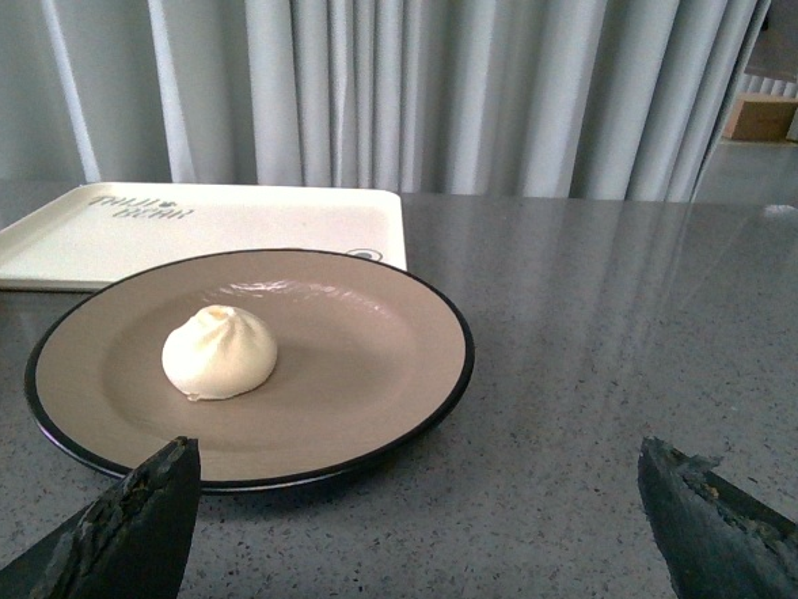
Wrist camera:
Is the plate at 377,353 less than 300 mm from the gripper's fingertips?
yes
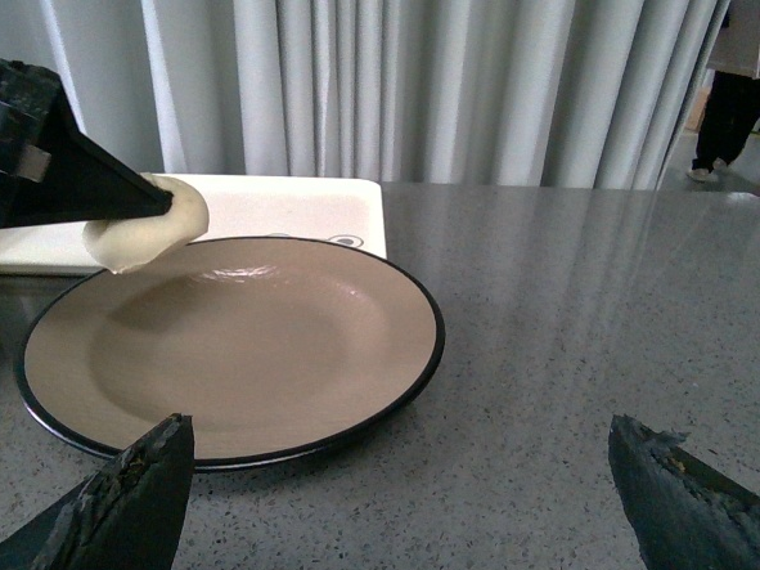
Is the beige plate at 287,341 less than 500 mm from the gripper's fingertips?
yes
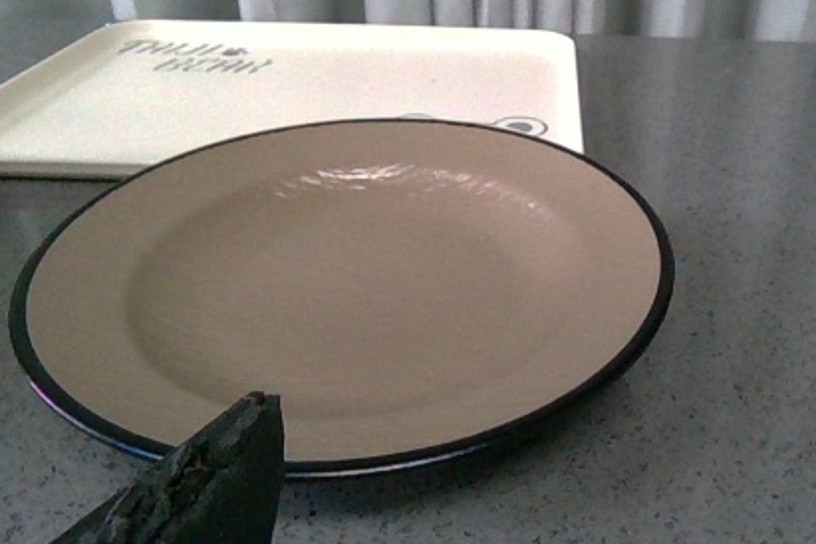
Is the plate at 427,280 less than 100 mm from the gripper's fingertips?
no
